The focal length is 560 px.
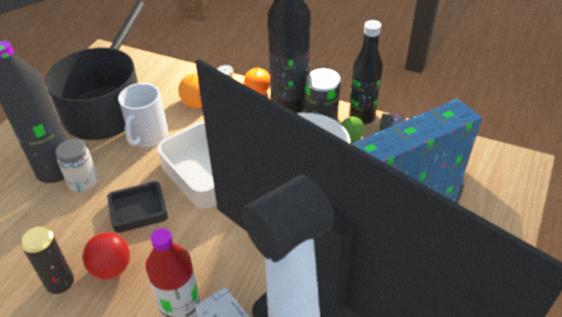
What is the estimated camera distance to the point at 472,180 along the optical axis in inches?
45.02

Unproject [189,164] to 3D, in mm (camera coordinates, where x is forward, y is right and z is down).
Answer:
(1183, -194, 13)

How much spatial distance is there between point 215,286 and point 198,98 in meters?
0.477

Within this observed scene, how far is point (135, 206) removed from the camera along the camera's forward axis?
110.2 centimetres

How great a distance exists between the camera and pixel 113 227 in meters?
1.052

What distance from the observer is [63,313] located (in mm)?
935

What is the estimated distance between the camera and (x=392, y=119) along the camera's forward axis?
1230 mm

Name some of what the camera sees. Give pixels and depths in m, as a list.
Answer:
- jar (76,164): 1.081 m
- bottle (366,76): 1.177 m
- can (47,260): 0.893 m
- tray (137,206): 1.102 m

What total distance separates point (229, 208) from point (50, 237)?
0.297 meters

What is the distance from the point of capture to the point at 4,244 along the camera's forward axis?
104.2cm

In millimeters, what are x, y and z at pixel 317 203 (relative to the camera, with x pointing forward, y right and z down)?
(470, 30, 37)

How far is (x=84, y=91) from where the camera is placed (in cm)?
136.3

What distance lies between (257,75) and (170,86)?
0.231 metres

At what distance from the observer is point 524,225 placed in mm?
1063

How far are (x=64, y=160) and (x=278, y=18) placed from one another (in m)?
0.506
